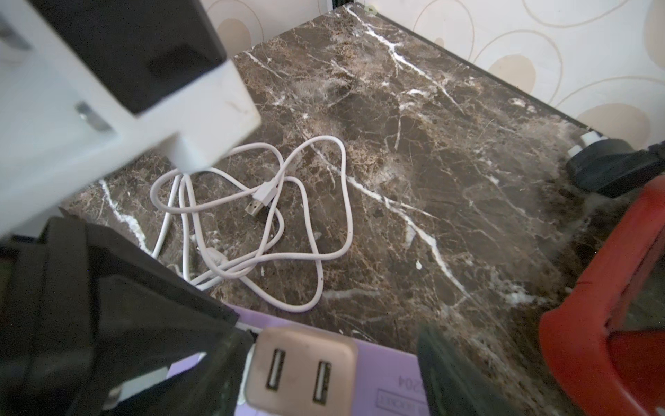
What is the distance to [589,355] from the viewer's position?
11.6cm

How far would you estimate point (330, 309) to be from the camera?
0.167 meters

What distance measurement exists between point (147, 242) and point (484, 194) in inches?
11.67

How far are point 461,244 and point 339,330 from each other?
11.2cm

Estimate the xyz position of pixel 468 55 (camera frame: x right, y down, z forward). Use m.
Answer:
(0.190, -0.194, 0.322)

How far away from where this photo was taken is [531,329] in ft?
0.502

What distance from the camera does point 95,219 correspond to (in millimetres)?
218

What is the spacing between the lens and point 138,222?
0.700 ft

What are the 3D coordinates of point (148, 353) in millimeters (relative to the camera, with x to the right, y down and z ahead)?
(-55, 41, 70)

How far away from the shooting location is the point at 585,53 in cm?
23.5

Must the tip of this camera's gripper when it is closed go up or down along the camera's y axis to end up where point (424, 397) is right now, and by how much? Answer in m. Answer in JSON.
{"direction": "down", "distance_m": 0.039}

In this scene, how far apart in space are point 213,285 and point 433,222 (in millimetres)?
177

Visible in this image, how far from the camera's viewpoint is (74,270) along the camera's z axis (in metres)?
0.067

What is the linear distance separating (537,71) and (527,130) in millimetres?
96

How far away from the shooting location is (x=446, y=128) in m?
0.242

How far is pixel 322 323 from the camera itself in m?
0.163

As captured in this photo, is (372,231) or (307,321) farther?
(372,231)

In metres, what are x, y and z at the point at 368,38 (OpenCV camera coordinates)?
(0.053, -0.224, 0.334)

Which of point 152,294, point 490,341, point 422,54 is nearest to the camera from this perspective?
point 152,294

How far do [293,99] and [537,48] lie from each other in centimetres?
28.2

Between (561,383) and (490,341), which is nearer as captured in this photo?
(561,383)

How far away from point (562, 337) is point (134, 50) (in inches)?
8.36

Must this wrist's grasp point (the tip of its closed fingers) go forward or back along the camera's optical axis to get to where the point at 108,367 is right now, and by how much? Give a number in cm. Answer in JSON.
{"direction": "back", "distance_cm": 3.5}

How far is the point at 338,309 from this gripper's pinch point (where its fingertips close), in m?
0.074

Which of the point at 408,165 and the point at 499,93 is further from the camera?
the point at 499,93

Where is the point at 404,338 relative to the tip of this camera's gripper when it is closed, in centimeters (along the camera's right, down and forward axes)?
(4.8, 3.2, 6.1)

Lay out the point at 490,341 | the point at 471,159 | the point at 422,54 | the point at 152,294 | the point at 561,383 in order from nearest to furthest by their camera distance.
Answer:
the point at 152,294 → the point at 561,383 → the point at 490,341 → the point at 471,159 → the point at 422,54
